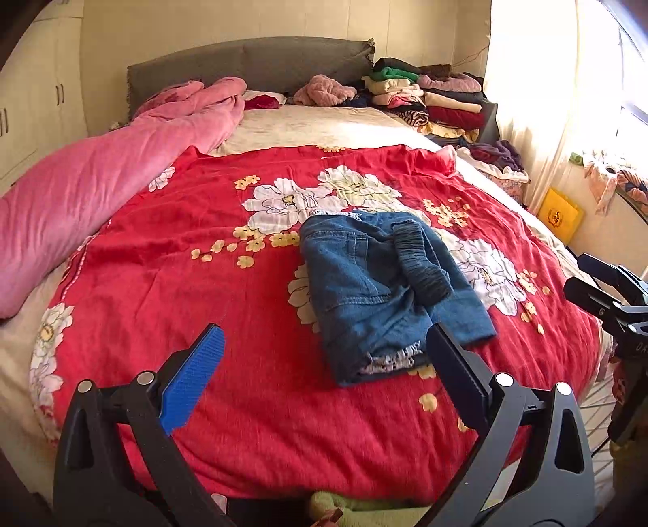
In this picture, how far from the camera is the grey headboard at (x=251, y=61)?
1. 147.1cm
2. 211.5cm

1.

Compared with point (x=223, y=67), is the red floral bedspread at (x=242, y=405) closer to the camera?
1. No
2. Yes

2.

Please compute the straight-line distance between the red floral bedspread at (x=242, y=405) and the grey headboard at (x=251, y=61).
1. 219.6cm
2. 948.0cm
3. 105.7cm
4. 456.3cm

1.

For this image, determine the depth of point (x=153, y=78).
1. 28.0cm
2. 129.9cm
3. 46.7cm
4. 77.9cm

2.

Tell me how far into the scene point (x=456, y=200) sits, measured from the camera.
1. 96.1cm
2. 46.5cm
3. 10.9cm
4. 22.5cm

2.

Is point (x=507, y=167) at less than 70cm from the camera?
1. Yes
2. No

2.

